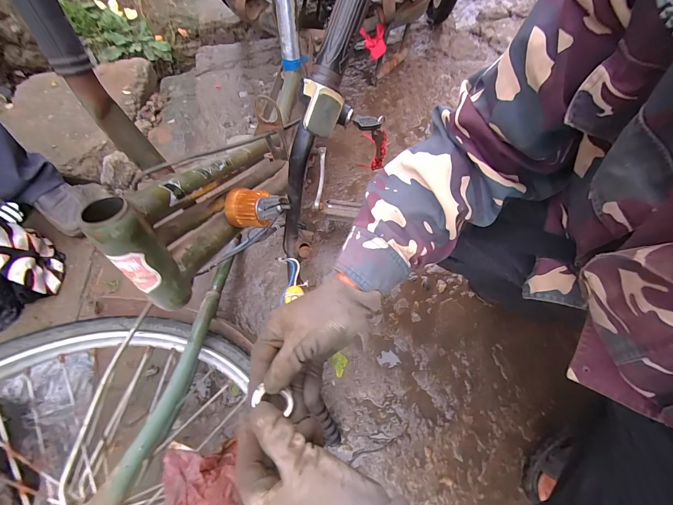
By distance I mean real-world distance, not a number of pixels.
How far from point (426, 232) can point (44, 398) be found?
786 millimetres

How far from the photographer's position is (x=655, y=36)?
18.0 centimetres

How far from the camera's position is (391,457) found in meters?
0.538

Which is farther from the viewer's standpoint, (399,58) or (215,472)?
(399,58)

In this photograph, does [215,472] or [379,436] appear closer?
[215,472]

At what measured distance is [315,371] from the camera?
1.079ft

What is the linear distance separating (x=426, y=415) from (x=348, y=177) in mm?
590

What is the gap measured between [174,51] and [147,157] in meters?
1.306

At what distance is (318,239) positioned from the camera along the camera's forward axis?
748 mm

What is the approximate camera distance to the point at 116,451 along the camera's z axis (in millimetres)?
553

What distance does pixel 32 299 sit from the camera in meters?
0.681

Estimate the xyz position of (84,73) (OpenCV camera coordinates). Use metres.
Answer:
(-0.203, -0.144, 0.245)

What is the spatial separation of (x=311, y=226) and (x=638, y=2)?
63.8 cm

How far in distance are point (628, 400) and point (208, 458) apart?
462 millimetres

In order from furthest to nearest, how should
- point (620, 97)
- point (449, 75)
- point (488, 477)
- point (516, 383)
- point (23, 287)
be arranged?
point (449, 75), point (23, 287), point (516, 383), point (488, 477), point (620, 97)

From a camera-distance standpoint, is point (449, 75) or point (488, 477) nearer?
point (488, 477)

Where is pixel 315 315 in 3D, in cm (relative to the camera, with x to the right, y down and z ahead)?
(-2.0, 6.1, 29.4)

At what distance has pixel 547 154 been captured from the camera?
0.289 metres

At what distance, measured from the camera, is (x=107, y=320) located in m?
0.499

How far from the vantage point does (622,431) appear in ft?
0.973

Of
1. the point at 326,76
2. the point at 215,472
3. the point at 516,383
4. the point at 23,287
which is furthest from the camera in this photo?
the point at 23,287

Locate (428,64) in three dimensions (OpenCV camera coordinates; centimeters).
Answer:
(31.6, -64.2, 104.0)

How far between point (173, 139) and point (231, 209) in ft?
2.249
